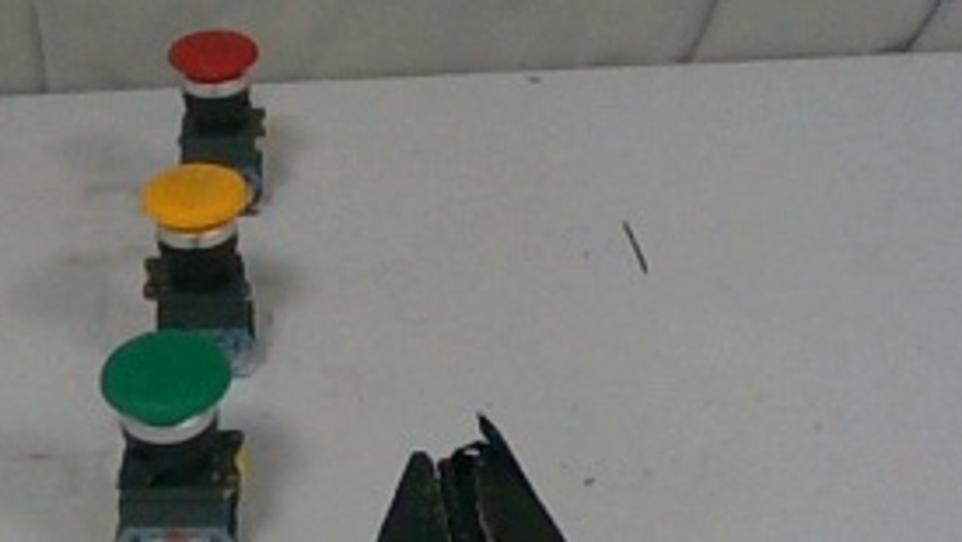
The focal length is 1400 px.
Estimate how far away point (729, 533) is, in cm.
44.5
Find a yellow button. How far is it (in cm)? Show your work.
Location: (201, 194)
Edges: (145, 199), (246, 199)
Apparent span = 246 − 145 = 101 px
True span ≈ 3.6 cm
Depth = focal length × true span ÷ apparent span = 1400 × 3.6 ÷ 101 = 49.9 cm
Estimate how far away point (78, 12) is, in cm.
67.6
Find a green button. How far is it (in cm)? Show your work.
Location: (162, 375)
Edges: (103, 377), (229, 377)
Apparent span = 229 − 103 = 126 px
True span ≈ 3.6 cm
Depth = focal length × true span ÷ apparent span = 1400 × 3.6 ÷ 126 = 40.0 cm
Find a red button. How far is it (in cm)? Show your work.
Location: (218, 54)
Edges: (169, 55), (257, 55)
Apparent span = 257 − 169 = 88 px
True span ≈ 3.6 cm
Depth = focal length × true span ÷ apparent span = 1400 × 3.6 ÷ 88 = 57.3 cm
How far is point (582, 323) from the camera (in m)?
0.539
